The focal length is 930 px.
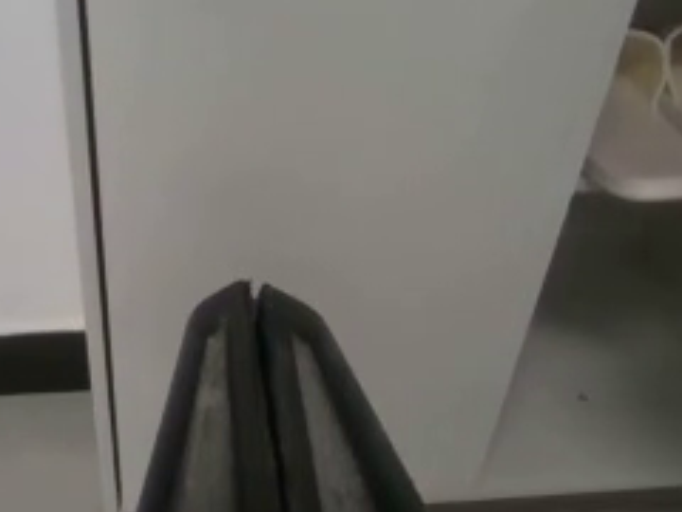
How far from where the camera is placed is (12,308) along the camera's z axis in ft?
2.690

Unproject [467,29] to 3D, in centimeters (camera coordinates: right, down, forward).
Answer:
(5.4, -10.0, 44.8)

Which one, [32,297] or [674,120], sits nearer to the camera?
[674,120]

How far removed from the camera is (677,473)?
2.362 ft

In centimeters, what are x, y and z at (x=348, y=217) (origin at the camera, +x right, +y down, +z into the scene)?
(0.2, -1.9, 49.3)

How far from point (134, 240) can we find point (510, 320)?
0.231 metres

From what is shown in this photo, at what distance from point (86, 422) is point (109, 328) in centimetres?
39.4

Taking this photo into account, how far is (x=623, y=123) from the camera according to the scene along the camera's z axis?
25.35 inches

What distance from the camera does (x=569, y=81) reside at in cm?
48.0

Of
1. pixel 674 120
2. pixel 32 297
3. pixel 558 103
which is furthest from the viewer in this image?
pixel 32 297

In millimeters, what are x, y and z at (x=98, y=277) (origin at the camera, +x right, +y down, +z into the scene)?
(-122, 10, 457)

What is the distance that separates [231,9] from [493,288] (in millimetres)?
230

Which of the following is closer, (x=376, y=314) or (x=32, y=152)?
(x=376, y=314)

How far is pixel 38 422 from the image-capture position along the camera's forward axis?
2.743ft

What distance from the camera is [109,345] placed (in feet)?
1.616

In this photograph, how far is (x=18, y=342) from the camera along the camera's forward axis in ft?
2.732

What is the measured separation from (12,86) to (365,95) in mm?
368

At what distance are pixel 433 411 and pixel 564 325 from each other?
26.4cm

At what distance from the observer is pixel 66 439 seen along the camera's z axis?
2.713 ft

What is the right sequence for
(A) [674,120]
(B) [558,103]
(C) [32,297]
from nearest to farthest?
(B) [558,103], (A) [674,120], (C) [32,297]

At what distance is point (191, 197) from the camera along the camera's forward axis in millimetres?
457

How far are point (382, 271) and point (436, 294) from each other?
1.56 inches

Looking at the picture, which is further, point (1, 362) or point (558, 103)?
point (1, 362)
